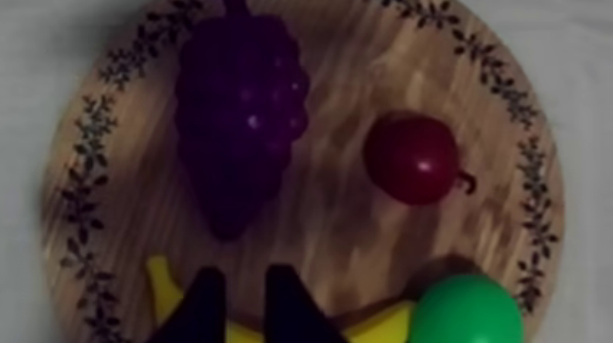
(1) Who's closer to the camera, the grapes seen at (241,114) or pixel (444,48)?
Solution: The grapes seen at (241,114)
(2) Does the camera see the banana seen at (381,335) at a greater distance than pixel (593,304)?
Solution: No
(3) Say which is more distant from the camera: pixel (473,163) or pixel (261,104).
Solution: Pixel (473,163)
(4) From where the camera sits, does pixel (328,130) lie nearer than pixel (205,38)?
Solution: No
(5) Say how far the grapes seen at (241,114) is from the banana seen at (381,335). Roughly is fine.
Solution: Approximately 14cm
(6) So how far away from us is pixel (414,333) in this picture? Roughly is fine.
Solution: Approximately 30cm
